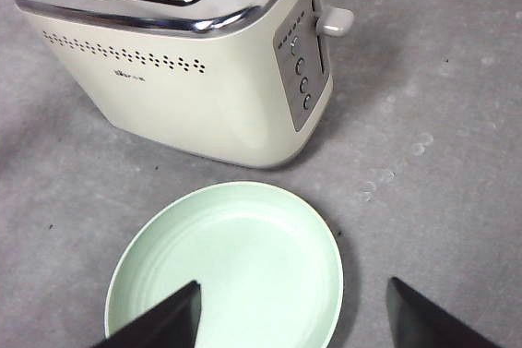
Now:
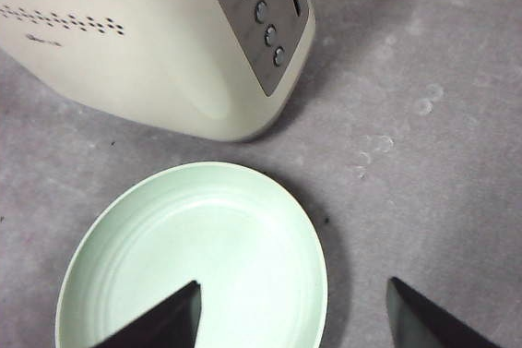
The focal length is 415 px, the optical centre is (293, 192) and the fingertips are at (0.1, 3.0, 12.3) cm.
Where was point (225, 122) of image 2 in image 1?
[260, 151]
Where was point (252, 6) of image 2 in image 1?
[295, 62]
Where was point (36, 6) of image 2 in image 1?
[138, 47]
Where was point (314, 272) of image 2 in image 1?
[330, 271]
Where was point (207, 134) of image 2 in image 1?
[243, 161]
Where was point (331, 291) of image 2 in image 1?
[344, 288]
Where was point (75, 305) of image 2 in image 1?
[121, 296]
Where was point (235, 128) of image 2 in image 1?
[267, 156]
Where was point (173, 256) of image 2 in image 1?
[208, 258]
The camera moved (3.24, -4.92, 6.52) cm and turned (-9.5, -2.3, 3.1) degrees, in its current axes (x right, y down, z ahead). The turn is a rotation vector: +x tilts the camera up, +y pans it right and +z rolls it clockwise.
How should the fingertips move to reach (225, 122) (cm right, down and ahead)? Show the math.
In image 1: (260, 151)
Lens distortion: small
Corrected for the turn = (260, 151) rotated by (9.5, 2.3, -3.1) degrees = (272, 81)
Disparity in x = 272 − 225 = 47 px
Pixels from centre = 272 − 293 = -21 px
Depth = (focal length × move right − pixels from centre × move ahead) ÷ disparity = (415 × 3.24 − (-21) × 6.52) ÷ 47 = (1344.6 − (-136.92)) ÷ 47 = 1481.52 ÷ 47 = 31.5 cm
Right of the camera = (x − centre x) × depth ÷ focal length = (225 − 293) × 31.5 ÷ 415 = -5.2 cm
Down from the camera = (y − centre y) × depth ÷ focal length = (122 − 192) × 31.5 ÷ 415 = -5.3 cm
Offset = (right, down, depth) − fingertips = (-5.2, -5.3, 31.5) − (0.1, 3.0, 12.3) = (-5.3, -8.3, 19.2) cm
Between the fingers? no
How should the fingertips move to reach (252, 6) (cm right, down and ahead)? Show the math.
In image 1: (295, 62)
Lens distortion: small
Corrected for the turn = (295, 62) rotated by (9.5, 2.3, -3.1) degrees = (303, -19)
Disparity in x = 303 − 252 = 51 px
Pixels from centre = 303 − 293 = 10 px
Depth = (focal length × move right − pixels from centre × move ahead) ÷ disparity = (415 × 3.24 − 10 × 6.52) ÷ 51 = (1344.6 − 65.2) ÷ 51 = 1279.4 ÷ 51 = 25.1 cm
Right of the camera = (x − centre x) × depth ÷ focal length = (252 − 293) × 25.1 ÷ 415 = -2.5 cm
Down from the camera = (y − centre y) × depth ÷ focal length = (6 − 192) × 25.1 ÷ 415 = -11.2 cm
Offset = (right, down, depth) − fingertips = (-2.5, -11.2, 25.1) − (0.1, 3.0, 12.3) = (-2.6, -14.2, 12.8) cm
Between the fingers? no
